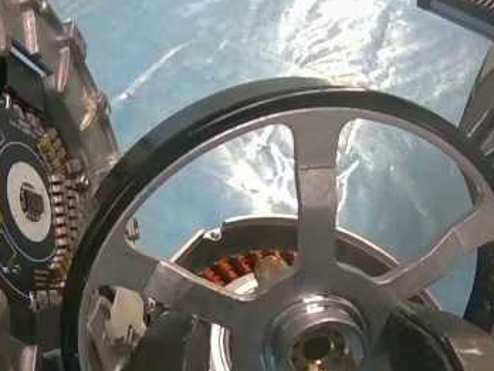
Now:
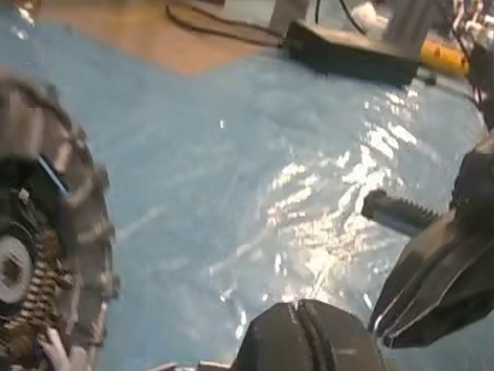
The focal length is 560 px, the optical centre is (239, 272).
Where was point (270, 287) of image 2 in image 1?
hidden
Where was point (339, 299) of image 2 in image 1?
[377, 137]
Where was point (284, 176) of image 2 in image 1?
out of view
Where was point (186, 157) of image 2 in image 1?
out of view
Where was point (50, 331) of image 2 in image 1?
moved
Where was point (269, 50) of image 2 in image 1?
out of view
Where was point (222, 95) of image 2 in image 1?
out of view
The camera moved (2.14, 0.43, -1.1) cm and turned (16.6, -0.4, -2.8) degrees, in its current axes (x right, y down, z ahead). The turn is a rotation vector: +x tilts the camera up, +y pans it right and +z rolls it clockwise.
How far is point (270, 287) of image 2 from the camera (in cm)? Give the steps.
Same point in image 1: hidden, so can't triangulate
Depth ≈ 31.4 cm
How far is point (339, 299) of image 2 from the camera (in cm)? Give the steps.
Same point in image 1: (377, 137)
Lens distortion: small
Corrected for the turn = (377, 137) rotated by (-16.6, 0.4, 2.8) degrees = (380, 308)
Parallax in x = 380 - 339 = 41 px
Pixels from centre = 380 - 239 = 141 px
Depth = (focal length · move right - pixels from centre · move ahead) / parallax = (560 · 2.14 - 141 · (-1.1)) / 41 = (1198.4 - (-155.1)) / 41 = 1353.5 / 41 = 33.0 cm
